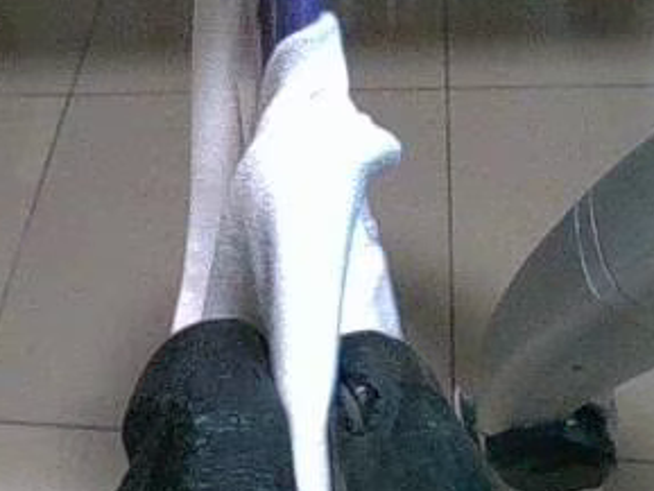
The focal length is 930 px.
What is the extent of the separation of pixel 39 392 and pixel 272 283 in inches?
40.56

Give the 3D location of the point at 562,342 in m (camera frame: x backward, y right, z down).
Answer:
(-0.507, 0.124, 0.053)

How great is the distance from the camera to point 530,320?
520mm

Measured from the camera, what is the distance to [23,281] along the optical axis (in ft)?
3.750

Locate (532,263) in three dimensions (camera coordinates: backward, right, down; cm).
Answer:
(-52.5, 11.3, 1.1)

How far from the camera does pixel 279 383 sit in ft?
0.255

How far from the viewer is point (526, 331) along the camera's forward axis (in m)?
0.526

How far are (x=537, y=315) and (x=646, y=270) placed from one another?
0.265 feet

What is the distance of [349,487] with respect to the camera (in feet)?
0.231

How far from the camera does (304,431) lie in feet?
0.253

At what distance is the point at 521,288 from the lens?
0.535m

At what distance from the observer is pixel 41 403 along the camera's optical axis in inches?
40.58

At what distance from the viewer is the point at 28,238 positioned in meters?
1.186

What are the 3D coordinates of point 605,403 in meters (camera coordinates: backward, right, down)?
(-0.591, 0.171, 0.100)
